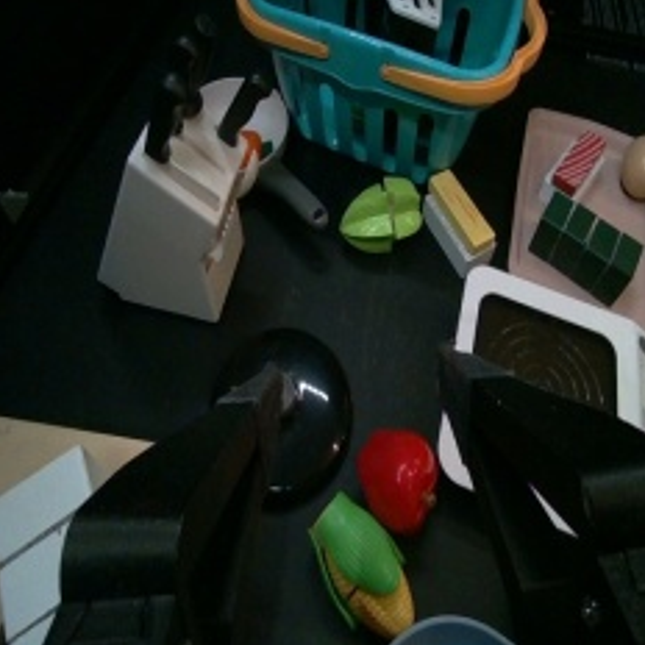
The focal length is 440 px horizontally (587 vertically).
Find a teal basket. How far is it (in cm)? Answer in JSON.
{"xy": [387, 107], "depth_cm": 38.9}
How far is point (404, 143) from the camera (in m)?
0.412
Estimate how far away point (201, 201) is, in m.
0.295
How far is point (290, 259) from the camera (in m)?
0.404
